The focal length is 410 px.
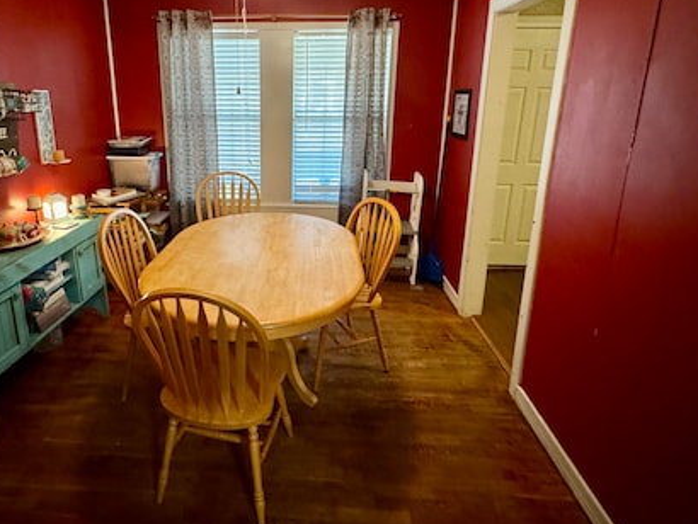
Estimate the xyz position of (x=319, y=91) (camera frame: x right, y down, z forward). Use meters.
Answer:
(-0.28, -1.49, 3.35)

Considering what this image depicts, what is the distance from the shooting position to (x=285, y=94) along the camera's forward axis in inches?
131

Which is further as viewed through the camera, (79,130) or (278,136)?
(278,136)

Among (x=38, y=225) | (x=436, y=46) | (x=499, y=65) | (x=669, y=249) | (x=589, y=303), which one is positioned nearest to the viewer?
(x=669, y=249)

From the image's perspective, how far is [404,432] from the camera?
2.11 metres

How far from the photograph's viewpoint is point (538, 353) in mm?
2190

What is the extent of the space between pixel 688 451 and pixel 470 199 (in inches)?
72.5

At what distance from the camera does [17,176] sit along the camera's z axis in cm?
217

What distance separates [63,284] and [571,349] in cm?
262

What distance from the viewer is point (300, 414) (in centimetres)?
213

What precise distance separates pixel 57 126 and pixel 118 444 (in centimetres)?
211

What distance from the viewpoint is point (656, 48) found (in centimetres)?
138

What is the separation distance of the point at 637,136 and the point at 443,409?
4.88 ft

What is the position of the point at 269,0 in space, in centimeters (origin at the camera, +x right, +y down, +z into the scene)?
(-66, -215, 303)

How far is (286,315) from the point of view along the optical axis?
146 cm

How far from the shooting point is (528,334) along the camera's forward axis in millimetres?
2278

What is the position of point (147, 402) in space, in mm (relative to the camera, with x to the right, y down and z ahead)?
(-1062, 711, 2095)

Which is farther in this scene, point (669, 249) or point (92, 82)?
point (92, 82)

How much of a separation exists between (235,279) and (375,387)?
1.07m

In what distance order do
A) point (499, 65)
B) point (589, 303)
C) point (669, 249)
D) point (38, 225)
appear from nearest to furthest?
point (669, 249)
point (589, 303)
point (38, 225)
point (499, 65)

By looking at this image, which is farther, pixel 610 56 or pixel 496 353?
pixel 496 353

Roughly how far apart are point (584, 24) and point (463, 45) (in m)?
1.54

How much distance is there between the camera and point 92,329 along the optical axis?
2.64 meters
